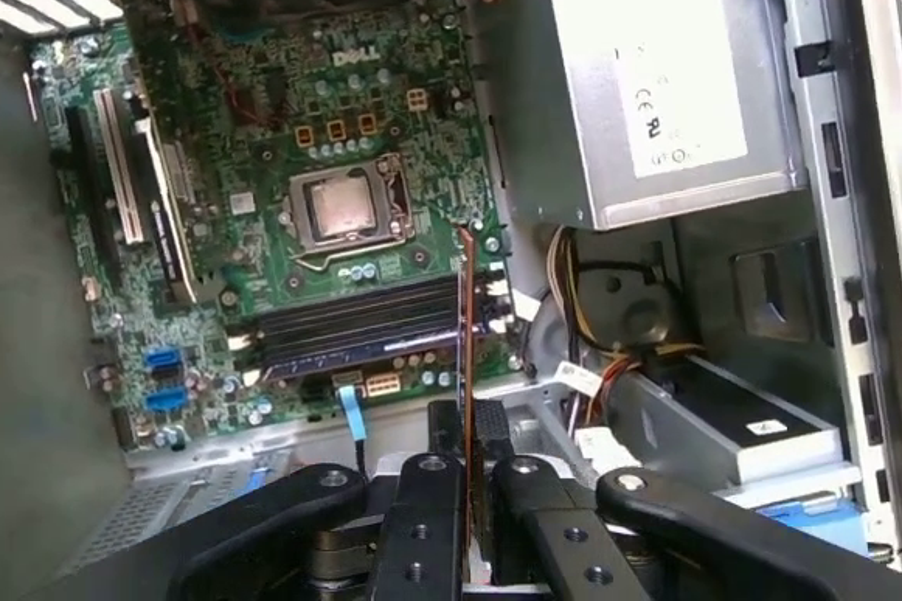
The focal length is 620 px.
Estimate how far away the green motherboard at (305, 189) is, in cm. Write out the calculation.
True size ≈ 24.5 cm
Endpoints: (72, 234), (485, 155)
Apparent size = sqrt((485 - 72)^2 + (234 - 155)^2) = 420 px
Depth = focal length * true size / apparent size = 620 * 24.5 / 420 = 36.2 cm
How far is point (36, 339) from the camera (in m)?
0.307
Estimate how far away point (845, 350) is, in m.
0.220
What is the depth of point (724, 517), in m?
0.094
